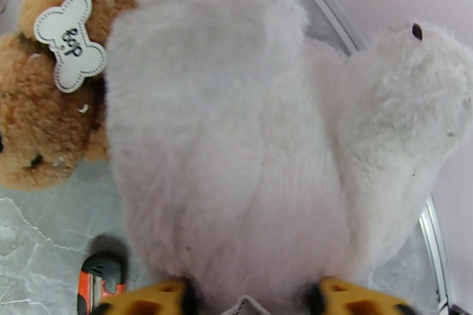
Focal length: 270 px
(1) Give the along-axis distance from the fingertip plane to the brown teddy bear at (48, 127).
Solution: 4.1 cm
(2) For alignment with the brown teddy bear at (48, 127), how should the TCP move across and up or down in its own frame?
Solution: left: 10.8 cm and up: 5.0 cm
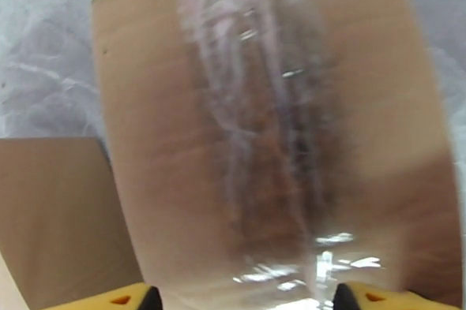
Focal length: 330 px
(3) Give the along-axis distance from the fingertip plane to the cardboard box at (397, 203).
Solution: 2.8 cm
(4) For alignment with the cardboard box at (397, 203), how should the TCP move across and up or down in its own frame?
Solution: right: 5.1 cm and up: 1.1 cm
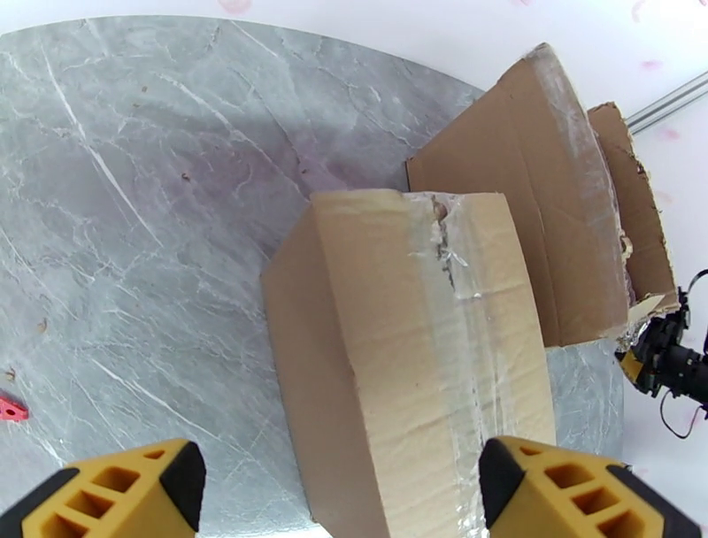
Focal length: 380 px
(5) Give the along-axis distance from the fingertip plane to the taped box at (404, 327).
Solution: 8.5 cm
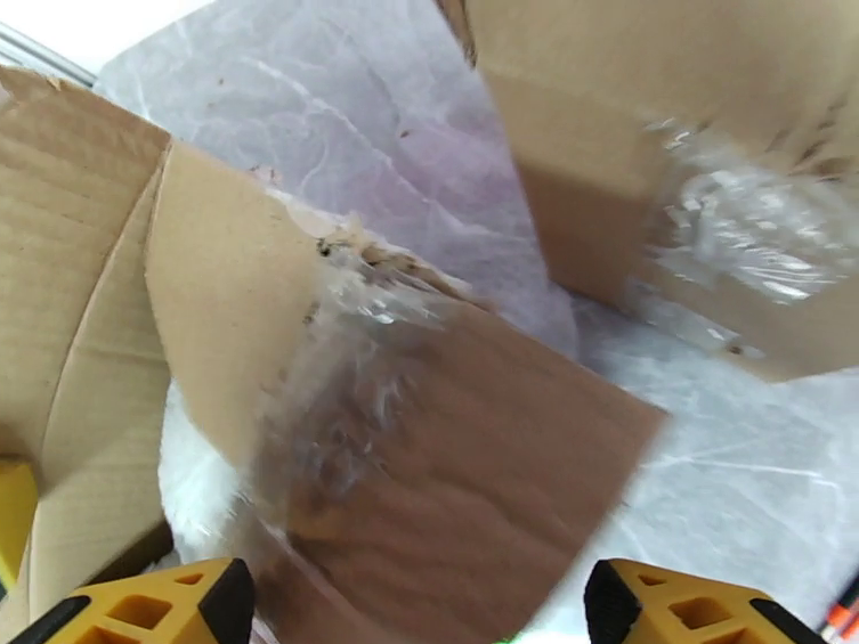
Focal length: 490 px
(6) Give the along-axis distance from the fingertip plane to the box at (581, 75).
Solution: 2.3 cm
